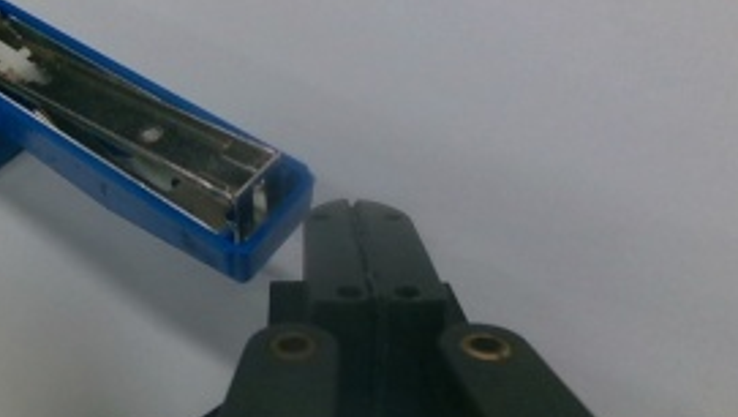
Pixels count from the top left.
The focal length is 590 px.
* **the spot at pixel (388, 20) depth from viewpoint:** 20.5 cm
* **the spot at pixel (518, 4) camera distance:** 22.0 cm
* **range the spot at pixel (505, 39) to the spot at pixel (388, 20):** 4.0 cm
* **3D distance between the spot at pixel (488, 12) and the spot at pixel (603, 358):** 12.7 cm
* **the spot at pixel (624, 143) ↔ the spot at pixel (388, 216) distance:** 10.9 cm
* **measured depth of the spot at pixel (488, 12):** 21.5 cm
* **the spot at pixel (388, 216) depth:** 10.5 cm
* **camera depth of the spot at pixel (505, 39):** 20.7 cm
